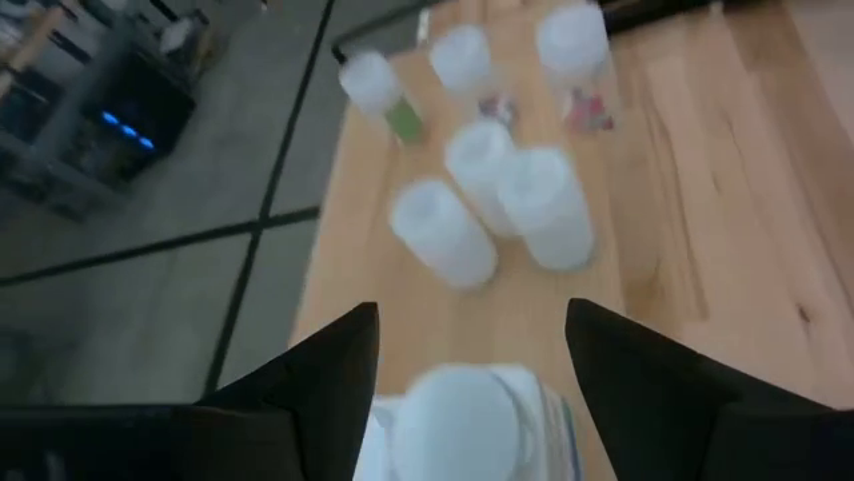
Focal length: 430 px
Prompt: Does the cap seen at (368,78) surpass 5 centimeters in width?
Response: No

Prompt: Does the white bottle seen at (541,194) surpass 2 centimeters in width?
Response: Yes

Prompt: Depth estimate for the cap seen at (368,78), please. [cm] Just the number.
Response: 26.9

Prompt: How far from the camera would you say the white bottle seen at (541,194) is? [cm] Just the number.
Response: 17.3

